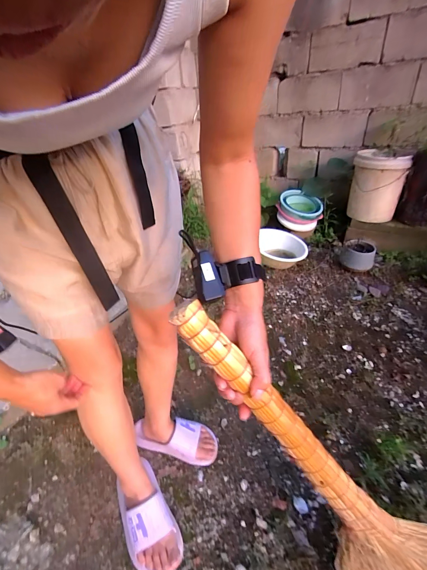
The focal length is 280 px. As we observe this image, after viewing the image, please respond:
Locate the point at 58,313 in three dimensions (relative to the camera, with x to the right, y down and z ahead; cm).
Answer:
(-26.0, 4.8, 47.0)

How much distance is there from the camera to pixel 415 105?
1423 mm

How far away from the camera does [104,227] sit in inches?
17.89

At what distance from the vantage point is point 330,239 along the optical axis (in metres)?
1.831

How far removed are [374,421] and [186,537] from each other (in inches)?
25.90

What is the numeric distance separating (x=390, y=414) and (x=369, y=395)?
82mm

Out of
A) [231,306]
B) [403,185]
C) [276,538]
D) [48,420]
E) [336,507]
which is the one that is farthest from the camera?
[403,185]

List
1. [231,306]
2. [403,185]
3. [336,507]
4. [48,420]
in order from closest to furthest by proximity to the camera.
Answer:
[231,306] → [336,507] → [48,420] → [403,185]

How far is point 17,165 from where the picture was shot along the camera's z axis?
376mm

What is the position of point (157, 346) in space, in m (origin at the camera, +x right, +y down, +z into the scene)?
(-0.125, 0.138, 0.630)

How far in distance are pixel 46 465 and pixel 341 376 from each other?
101.2cm

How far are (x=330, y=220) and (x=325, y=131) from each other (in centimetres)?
56.5

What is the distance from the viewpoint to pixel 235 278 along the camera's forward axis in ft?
1.262

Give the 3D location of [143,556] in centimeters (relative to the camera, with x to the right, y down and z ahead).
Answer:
(-15.8, 61.5, 63.4)

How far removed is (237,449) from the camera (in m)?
0.846

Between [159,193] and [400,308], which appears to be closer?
[159,193]

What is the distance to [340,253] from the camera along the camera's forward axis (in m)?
1.738

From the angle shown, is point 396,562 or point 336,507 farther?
point 396,562

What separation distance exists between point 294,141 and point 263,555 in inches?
83.27

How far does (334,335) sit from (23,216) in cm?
116.4

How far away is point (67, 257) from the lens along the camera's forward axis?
1.524 feet

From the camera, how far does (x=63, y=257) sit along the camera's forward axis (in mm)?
460

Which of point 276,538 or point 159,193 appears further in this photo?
point 276,538
